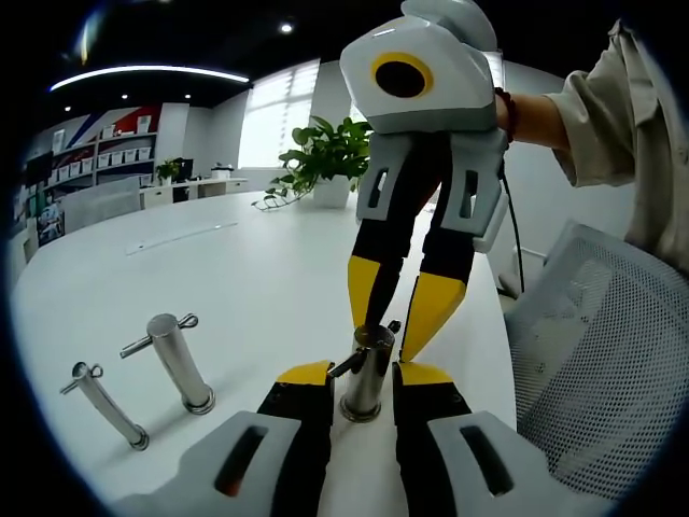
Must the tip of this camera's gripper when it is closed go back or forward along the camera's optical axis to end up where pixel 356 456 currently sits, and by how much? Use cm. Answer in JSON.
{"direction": "back", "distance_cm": 2.2}

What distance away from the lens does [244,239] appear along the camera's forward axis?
39.9 centimetres

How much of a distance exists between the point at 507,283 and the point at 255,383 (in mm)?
1367

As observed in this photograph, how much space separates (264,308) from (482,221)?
20.6 cm

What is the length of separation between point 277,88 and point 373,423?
167.33 inches

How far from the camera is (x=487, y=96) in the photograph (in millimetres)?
68

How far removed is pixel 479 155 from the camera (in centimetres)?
9.4

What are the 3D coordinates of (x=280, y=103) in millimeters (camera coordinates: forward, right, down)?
(2836, -1276, -2542)

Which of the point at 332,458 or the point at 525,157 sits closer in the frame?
the point at 332,458

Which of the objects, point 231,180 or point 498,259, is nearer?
point 498,259

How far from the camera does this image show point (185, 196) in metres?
2.671

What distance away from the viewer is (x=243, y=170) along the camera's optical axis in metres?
3.492

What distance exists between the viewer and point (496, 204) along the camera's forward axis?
9.0cm

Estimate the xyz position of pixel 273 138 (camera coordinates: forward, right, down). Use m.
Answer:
(3.051, -1.370, -1.978)

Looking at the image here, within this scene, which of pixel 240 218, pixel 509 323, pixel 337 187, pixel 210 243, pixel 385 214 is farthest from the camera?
pixel 337 187

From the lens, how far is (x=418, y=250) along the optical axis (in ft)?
1.551

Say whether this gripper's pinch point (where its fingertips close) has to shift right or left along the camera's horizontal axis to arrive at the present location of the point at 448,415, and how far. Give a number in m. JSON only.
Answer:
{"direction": "right", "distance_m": 0.026}

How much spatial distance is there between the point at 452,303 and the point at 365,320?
0.047 m

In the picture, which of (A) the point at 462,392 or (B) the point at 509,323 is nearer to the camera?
(A) the point at 462,392

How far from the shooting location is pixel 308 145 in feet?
2.611

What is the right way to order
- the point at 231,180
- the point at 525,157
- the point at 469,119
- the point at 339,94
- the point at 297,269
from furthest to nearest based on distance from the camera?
the point at 231,180, the point at 339,94, the point at 525,157, the point at 297,269, the point at 469,119

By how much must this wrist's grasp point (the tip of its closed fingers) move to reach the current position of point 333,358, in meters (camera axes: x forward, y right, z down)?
(0.052, -0.025, 0.016)

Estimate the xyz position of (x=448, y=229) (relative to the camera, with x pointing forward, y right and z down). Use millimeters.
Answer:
(100, 41, -15)

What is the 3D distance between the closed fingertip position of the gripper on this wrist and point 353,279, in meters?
0.051

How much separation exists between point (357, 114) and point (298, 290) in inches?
107.45

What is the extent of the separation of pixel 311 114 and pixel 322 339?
3.222m

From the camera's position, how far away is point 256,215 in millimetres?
605
